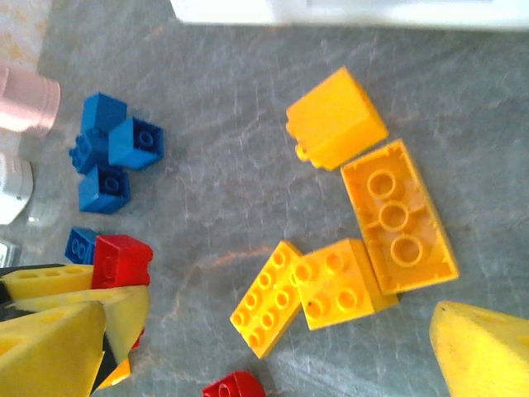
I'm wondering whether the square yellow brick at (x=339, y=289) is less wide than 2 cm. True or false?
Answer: false
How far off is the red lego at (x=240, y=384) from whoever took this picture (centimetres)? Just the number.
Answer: 18.5
